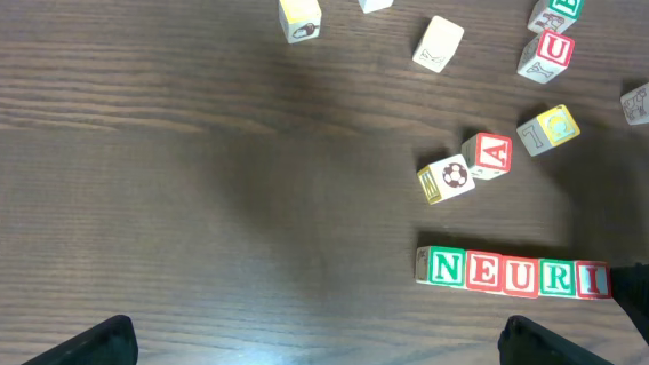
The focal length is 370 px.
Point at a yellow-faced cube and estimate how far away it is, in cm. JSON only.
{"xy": [549, 129], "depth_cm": 31.2}
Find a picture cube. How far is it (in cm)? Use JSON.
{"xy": [446, 181], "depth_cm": 29.8}
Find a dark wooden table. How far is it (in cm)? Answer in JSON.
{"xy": [175, 172], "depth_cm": 31.5}
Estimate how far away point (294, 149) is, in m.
0.326
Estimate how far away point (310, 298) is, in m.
0.305
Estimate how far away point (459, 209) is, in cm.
32.7
